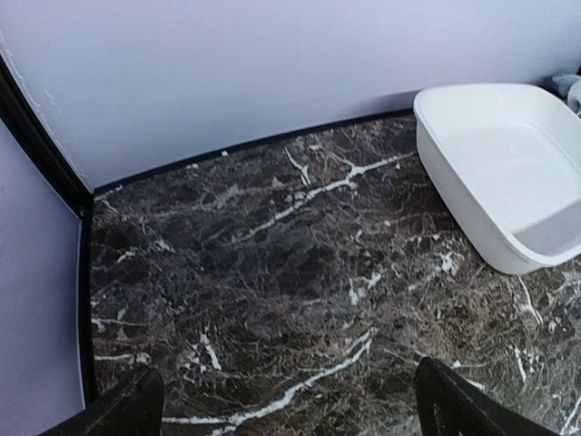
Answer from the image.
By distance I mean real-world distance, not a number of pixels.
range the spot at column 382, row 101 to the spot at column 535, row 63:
0.424 m
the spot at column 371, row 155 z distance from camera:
0.403 m
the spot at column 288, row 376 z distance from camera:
0.257 m
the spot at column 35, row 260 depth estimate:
0.280 m
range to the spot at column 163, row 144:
0.411 m
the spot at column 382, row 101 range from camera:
0.463 m
